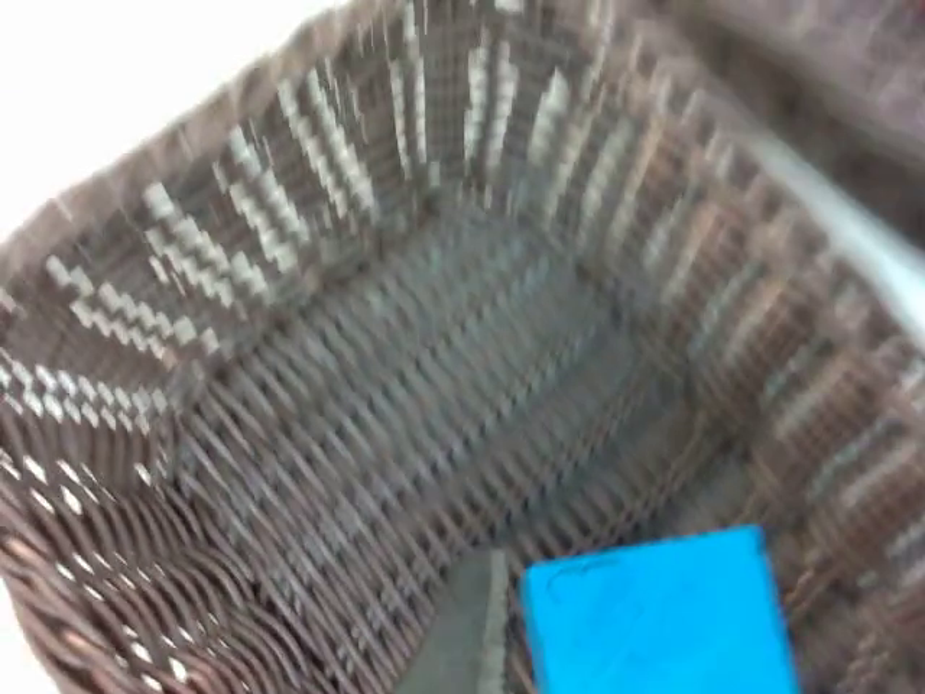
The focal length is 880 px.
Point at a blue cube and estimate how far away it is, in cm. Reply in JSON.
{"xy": [680, 615], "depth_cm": 18.3}
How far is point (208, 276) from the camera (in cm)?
23.4
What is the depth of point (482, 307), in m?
0.256
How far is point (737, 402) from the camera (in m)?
0.235
